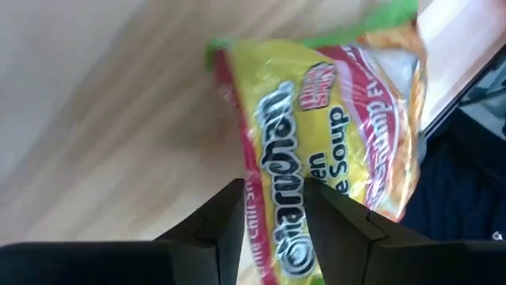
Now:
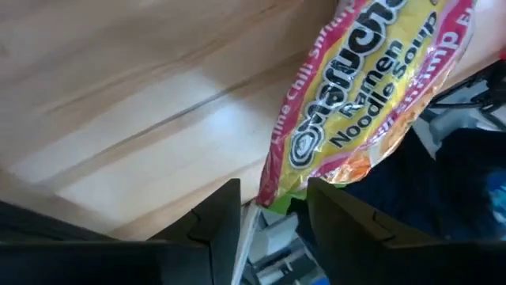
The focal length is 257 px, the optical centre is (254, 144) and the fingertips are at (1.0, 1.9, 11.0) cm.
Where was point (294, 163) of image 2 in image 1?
[294, 274]
